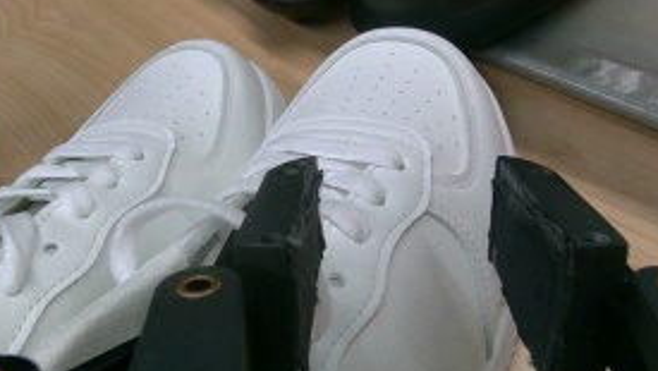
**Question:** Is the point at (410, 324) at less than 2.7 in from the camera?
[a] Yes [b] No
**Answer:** [b] No

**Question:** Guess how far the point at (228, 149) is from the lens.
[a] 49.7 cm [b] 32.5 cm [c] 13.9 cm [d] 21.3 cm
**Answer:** [d] 21.3 cm

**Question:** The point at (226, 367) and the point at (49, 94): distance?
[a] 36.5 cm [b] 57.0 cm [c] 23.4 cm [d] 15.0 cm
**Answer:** [a] 36.5 cm

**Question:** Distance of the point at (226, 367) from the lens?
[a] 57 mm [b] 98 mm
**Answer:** [a] 57 mm

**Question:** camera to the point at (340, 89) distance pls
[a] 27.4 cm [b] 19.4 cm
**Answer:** [b] 19.4 cm

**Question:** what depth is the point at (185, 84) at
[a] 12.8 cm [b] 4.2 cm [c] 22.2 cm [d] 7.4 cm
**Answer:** [c] 22.2 cm

